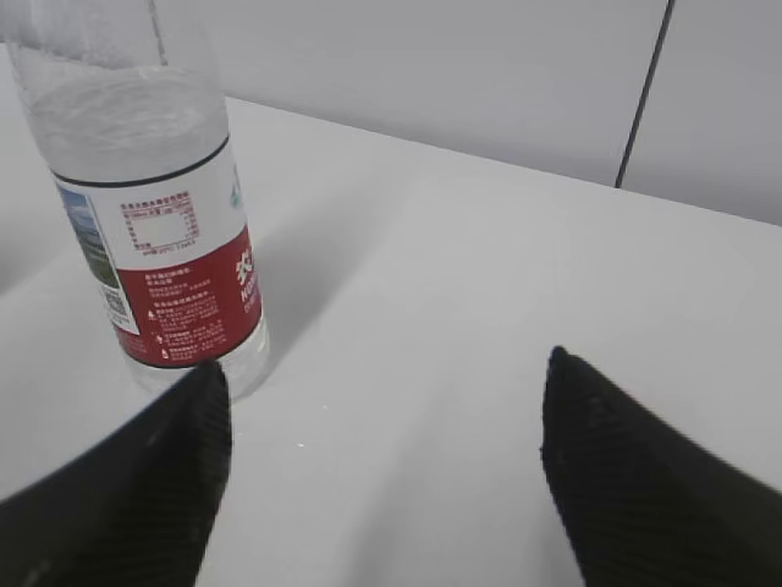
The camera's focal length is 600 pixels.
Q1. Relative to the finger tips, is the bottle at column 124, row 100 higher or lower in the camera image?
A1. The bottle at column 124, row 100 is higher in the camera image.

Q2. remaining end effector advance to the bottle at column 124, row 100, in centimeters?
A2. The bottle at column 124, row 100 is 9.4 cm ahead.

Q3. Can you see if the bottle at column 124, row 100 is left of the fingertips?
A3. yes

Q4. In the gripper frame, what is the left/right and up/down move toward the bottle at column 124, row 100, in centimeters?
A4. You'd move 7.9 cm to the left and 4.4 cm up.

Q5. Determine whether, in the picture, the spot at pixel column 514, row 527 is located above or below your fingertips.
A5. In the picture, the spot at pixel column 514, row 527 is below the fingertips.

